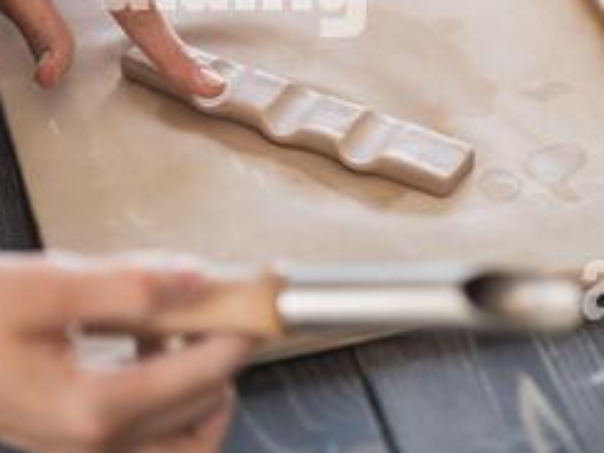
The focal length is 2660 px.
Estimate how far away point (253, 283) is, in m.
0.951
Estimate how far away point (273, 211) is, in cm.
105.5
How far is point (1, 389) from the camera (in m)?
0.941
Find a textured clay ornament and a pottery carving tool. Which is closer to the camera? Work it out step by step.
Textured clay ornament: at (323, 125), depth ~ 108.0 cm
Pottery carving tool: at (377, 300), depth ~ 92.8 cm
Depths: 92.8 < 108.0
Closer: pottery carving tool
